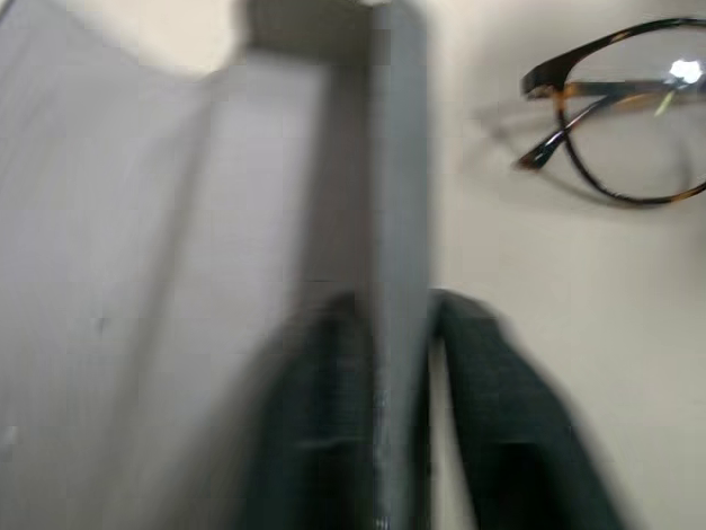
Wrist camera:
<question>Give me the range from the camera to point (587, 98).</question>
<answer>Approximately 13.8 centimetres.</answer>
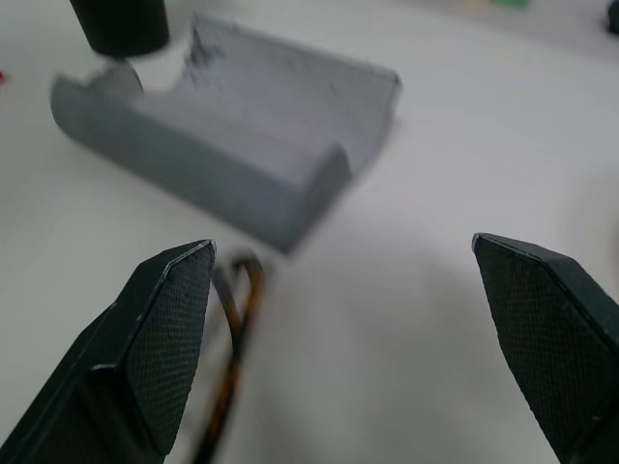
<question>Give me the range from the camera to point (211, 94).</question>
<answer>Approximately 24.7 centimetres.</answer>
